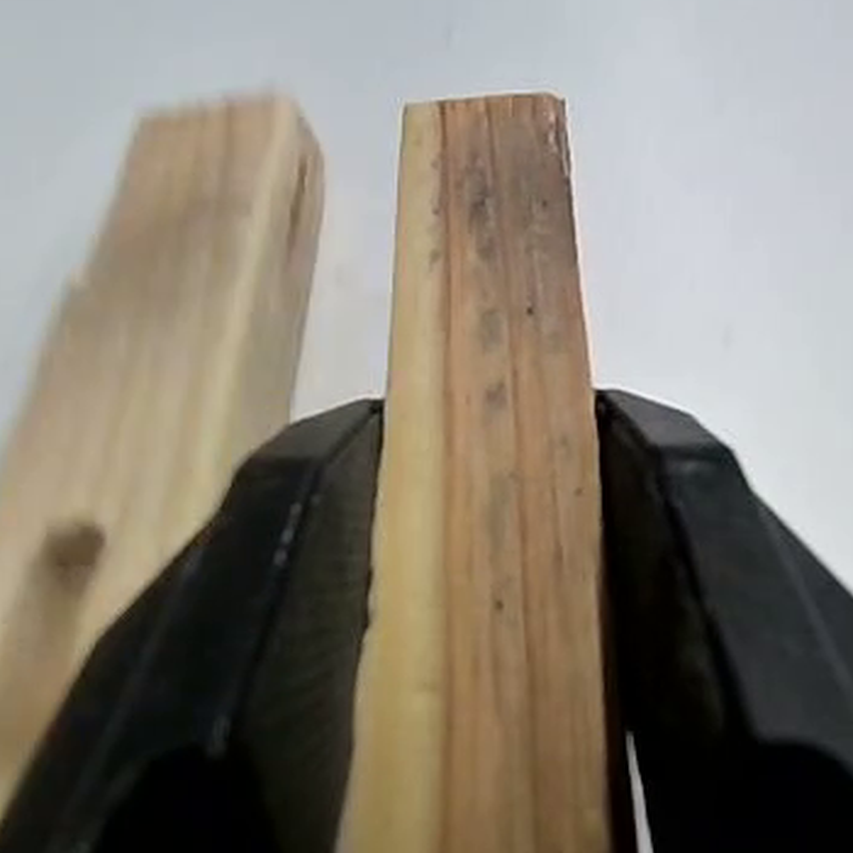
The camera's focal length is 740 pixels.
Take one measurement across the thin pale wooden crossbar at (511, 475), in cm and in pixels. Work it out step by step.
Actual size ≈ 2.7 cm
Edges: (378, 475), (598, 475)
Size in pixels = 598 − 378 = 220 px
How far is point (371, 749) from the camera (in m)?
0.075
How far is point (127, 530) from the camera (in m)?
0.108
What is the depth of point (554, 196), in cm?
11.7
